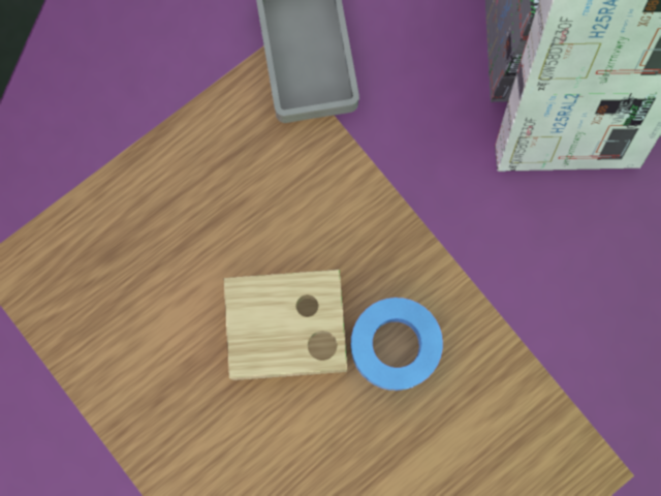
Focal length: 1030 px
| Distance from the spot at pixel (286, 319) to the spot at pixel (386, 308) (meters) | 0.066 m |
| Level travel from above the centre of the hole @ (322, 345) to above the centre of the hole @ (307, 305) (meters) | 0.027 m |
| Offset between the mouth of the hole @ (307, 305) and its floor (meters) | 0.019 m |
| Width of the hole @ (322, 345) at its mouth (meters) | 0.019 m |
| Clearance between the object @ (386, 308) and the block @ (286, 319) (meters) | 0.004 m |
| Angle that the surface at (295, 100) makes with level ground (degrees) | 0° |
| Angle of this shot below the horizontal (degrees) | 80° |
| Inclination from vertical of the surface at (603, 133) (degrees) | 12° |
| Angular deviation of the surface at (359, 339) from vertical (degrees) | 90° |
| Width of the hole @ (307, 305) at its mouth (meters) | 0.015 m |
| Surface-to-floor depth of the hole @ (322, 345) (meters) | 0.015 m |
